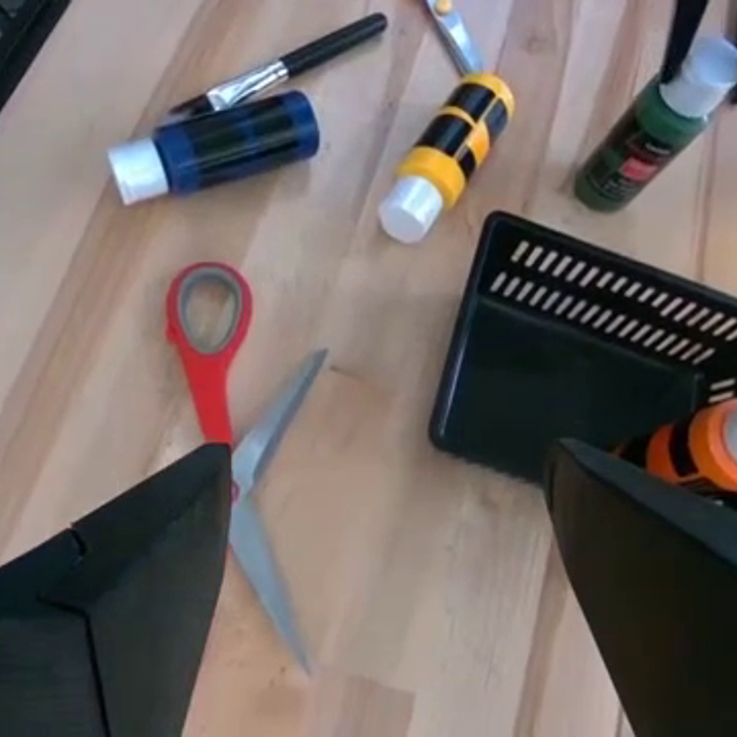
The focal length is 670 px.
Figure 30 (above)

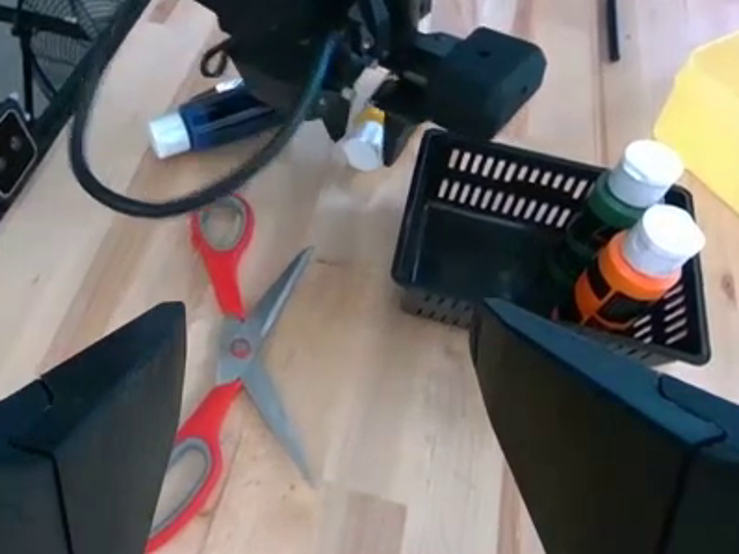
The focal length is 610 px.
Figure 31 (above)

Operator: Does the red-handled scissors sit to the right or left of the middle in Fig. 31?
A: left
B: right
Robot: A
